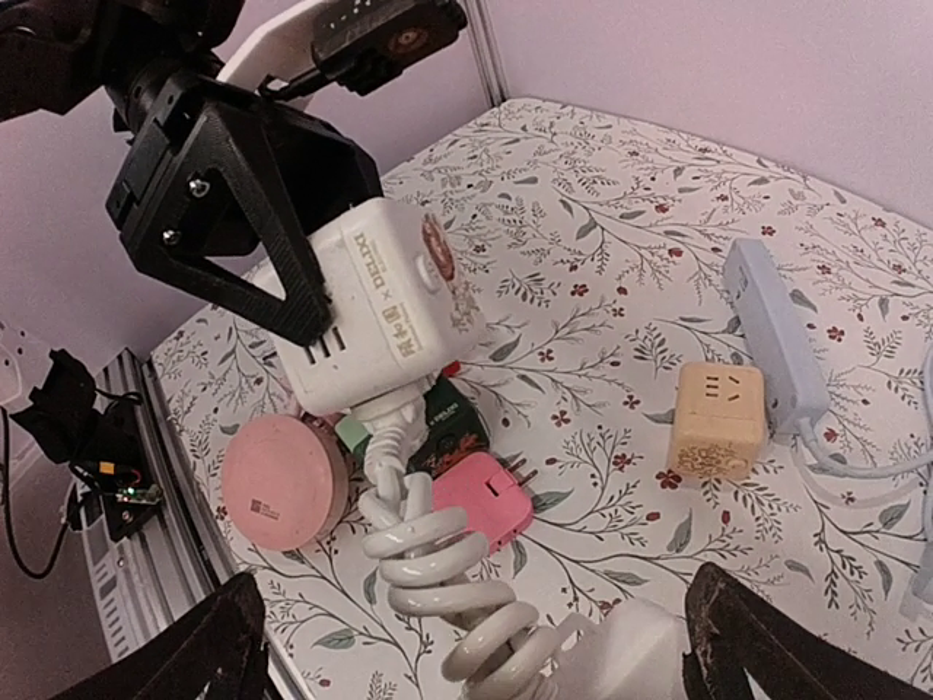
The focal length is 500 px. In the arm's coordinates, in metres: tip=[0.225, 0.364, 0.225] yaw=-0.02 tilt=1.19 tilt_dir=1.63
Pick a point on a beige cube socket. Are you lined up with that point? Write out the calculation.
Beige cube socket: pixel (720, 430)
Going straight down, the gripper lands at: (547, 677)
Gap right in the image ≈ 0.120 m
Gap up in the image ≈ 0.115 m
Image right, in the arm's axes = (cos(yaw), sin(yaw)) = (cos(-0.02), sin(-0.02)) = (1.000, -0.020)
Image up, in the arm's axes = (-sin(yaw), cos(yaw)) = (0.020, 1.000)
Move = gap right × image right + gap up × image up = 0.120 × (1.000, -0.020) + 0.115 × (0.020, 1.000) = (0.122, 0.113) m
Goal = tip + move = (0.225, 0.364) + (0.122, 0.113) = (0.347, 0.477) m
Distance to move = √(0.122² + 0.113²) = 0.166 m
Lined up (within 0.02 m)? 0.166 ≥ 0.02, so no
